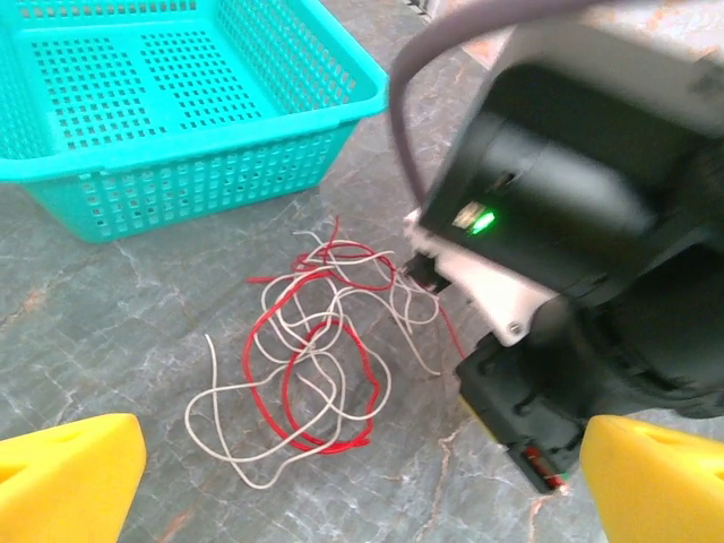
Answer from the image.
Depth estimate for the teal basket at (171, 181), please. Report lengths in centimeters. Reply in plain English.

Along the camera's viewing axis, the teal basket at (171, 181) is 27.9 cm out.

